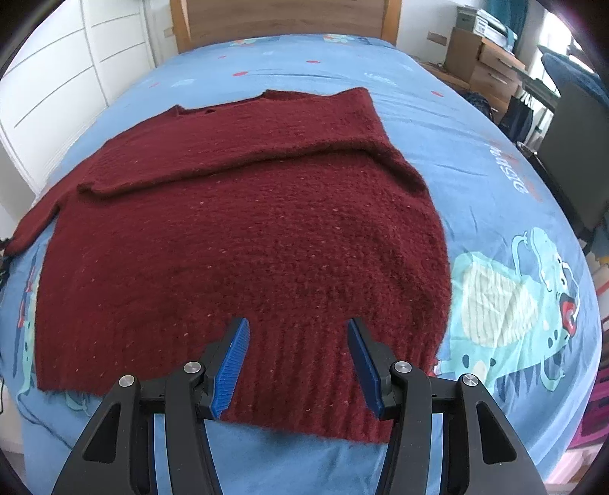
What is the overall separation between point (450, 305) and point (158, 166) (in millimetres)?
343

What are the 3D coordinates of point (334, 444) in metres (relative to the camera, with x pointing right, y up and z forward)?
(0.023, -0.126, 0.125)

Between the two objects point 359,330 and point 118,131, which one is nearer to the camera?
point 359,330

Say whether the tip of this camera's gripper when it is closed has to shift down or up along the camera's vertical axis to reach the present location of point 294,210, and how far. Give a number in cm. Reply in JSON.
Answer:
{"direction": "up", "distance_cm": 8.0}

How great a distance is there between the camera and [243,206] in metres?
0.207

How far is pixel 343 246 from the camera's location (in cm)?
18.4

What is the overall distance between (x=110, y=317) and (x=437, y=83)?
3.497 feet

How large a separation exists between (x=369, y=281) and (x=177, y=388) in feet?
0.479

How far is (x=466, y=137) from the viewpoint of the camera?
13.19 inches

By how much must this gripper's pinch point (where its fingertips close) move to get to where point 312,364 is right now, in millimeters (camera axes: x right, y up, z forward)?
(6, -32, 17)

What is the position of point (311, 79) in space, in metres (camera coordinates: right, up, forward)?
(0.024, 0.431, 0.439)

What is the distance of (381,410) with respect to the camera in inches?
2.46

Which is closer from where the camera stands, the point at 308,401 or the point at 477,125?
the point at 308,401

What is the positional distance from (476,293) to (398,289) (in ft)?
0.307

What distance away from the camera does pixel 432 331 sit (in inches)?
5.90

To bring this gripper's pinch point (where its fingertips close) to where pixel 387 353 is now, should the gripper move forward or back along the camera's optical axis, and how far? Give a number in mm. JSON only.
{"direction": "back", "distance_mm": 45}

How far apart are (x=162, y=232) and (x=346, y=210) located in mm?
172

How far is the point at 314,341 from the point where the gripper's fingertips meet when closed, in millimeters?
33

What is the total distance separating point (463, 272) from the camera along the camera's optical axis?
18.6 cm

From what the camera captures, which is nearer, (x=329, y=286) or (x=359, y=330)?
(x=359, y=330)

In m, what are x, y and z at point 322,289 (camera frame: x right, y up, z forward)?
(0.015, -0.021, 0.171)

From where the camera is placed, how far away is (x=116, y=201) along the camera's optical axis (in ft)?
0.723

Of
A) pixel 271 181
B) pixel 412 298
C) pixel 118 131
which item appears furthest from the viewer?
pixel 118 131

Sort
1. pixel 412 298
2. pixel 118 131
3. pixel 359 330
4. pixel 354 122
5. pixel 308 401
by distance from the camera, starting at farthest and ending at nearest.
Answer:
pixel 118 131
pixel 354 122
pixel 412 298
pixel 308 401
pixel 359 330

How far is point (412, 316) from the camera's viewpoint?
16.0cm

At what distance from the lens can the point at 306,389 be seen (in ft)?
0.444

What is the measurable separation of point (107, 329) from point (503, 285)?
15.45 inches
